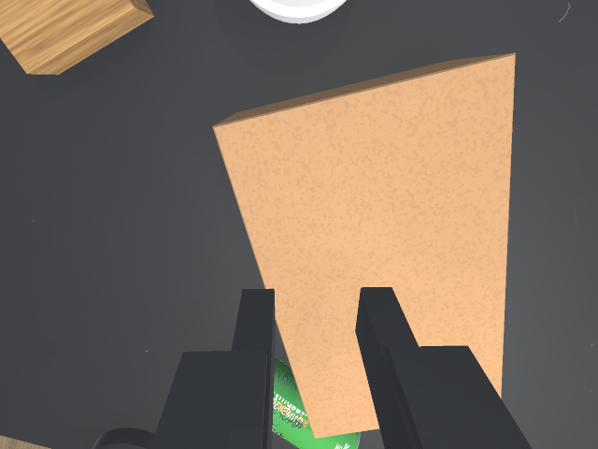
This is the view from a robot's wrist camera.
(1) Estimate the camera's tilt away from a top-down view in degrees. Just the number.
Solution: 24
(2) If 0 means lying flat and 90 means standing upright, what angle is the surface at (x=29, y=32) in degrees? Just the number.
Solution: 0
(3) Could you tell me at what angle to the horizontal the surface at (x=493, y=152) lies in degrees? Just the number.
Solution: 0
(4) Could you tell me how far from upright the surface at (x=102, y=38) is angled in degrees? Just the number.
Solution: 0
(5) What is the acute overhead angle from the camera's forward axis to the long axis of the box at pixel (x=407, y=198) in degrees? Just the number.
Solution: 12
